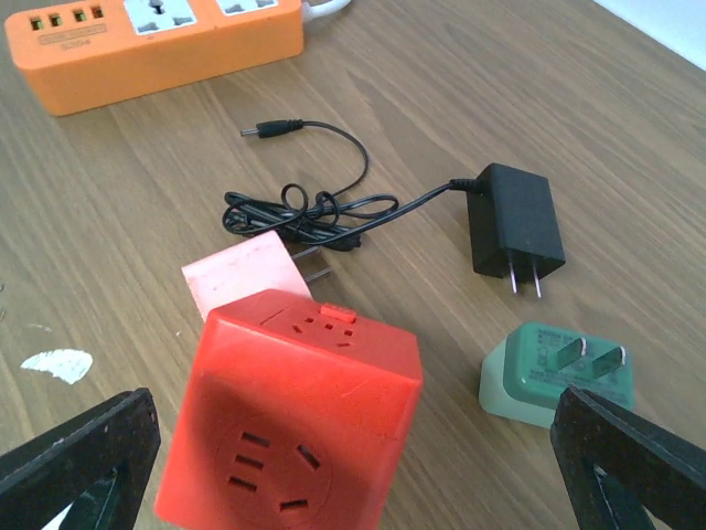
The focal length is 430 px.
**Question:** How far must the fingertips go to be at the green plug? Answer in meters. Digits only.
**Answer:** 0.082

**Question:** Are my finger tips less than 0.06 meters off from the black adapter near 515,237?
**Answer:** No.

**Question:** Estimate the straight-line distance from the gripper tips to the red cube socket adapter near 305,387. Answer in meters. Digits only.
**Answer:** 0.018

